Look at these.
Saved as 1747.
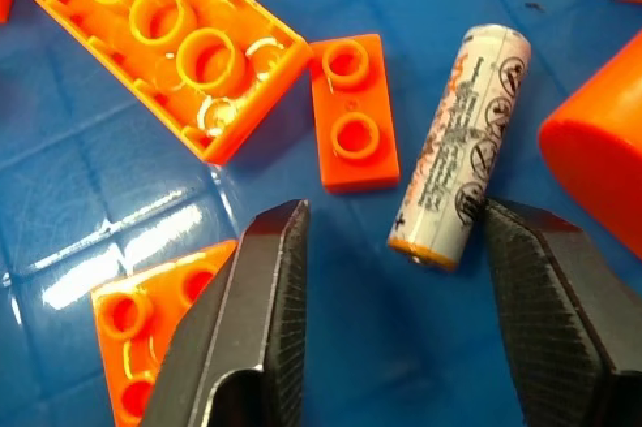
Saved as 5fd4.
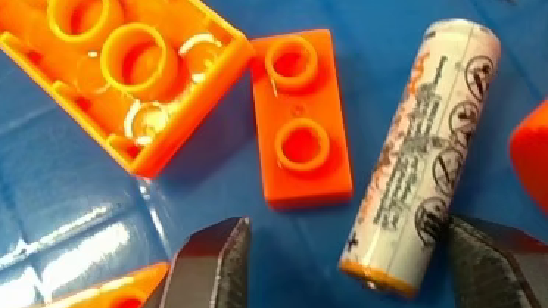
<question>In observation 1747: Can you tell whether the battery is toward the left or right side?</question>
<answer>right</answer>
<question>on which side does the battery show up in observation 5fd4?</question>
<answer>right</answer>
